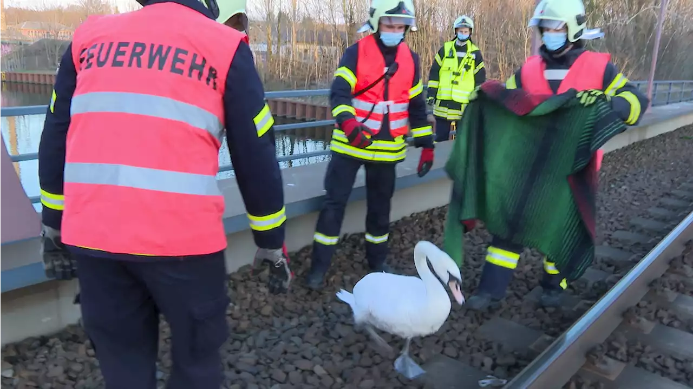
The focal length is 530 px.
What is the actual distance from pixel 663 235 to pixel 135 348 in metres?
5.50

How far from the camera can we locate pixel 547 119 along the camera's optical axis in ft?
11.0

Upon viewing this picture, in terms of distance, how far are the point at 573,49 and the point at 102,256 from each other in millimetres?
3106

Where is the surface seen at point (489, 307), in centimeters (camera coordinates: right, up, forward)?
(104, -82, 390)

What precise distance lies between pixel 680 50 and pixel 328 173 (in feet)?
98.1

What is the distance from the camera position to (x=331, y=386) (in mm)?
2953

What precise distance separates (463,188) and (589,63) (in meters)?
1.11

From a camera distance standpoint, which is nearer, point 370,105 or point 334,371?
point 334,371

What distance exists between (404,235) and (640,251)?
227 cm

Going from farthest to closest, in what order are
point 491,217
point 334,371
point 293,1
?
point 293,1, point 491,217, point 334,371

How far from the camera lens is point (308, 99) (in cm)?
1916

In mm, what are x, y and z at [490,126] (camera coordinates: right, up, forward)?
(962, 453, 3572)

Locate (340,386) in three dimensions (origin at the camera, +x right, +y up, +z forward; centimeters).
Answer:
(-3, -106, 295)

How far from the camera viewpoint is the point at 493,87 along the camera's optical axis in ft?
11.4

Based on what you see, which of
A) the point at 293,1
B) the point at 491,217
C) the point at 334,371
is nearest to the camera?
the point at 334,371

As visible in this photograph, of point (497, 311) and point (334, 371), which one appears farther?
point (497, 311)

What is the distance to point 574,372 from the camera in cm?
308

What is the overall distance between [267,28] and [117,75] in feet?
60.4

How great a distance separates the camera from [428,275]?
2.97m

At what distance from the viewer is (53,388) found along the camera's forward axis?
2.74 meters

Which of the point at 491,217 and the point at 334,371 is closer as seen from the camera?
the point at 334,371

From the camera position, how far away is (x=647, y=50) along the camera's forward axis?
84.4 feet

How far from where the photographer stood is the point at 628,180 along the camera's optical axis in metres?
8.02
